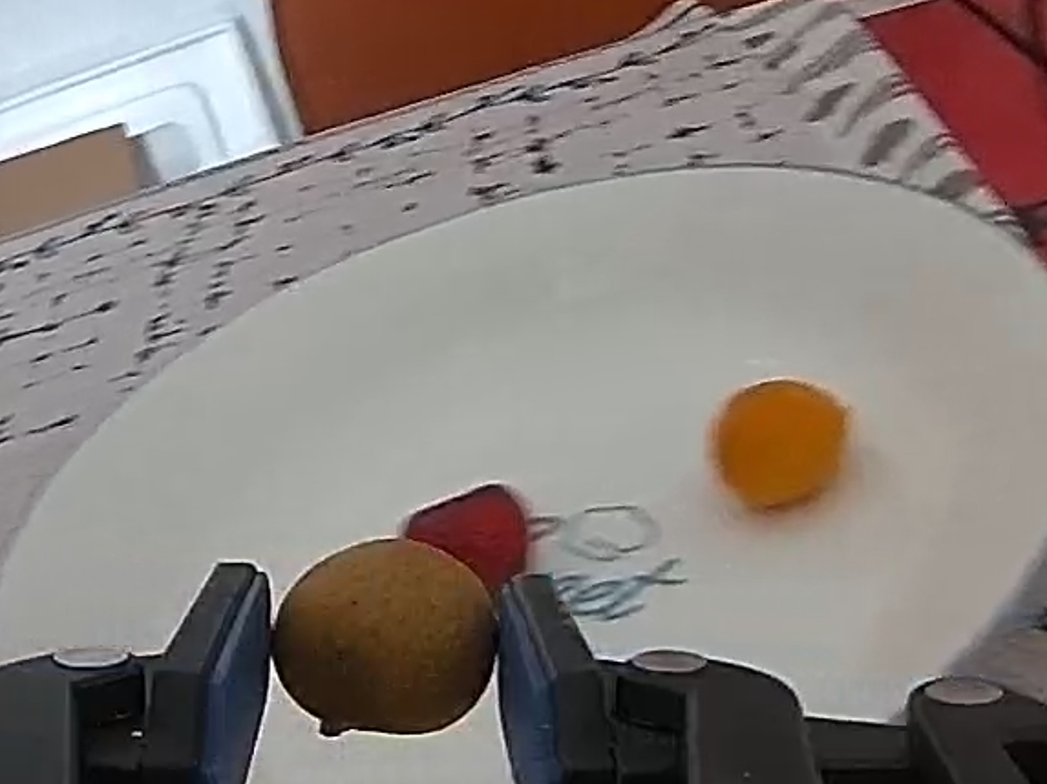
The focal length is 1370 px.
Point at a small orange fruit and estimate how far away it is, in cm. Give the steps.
Position in the image: (782, 432)
Endpoints: (766, 510), (788, 378)
Size in pixels = √((788 - 766)² + (510 - 378)²) = 134 px
Physical size ≈ 2.5 cm
Distance from the camera = focal length × physical size / size in pixels = 1370 × 2.5 / 134 = 25.6 cm
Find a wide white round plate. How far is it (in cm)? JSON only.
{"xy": [558, 348], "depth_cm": 30.9}
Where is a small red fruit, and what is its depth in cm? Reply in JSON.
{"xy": [497, 530], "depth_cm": 24.2}
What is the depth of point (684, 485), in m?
0.263
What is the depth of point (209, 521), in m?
0.286
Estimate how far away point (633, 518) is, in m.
0.261
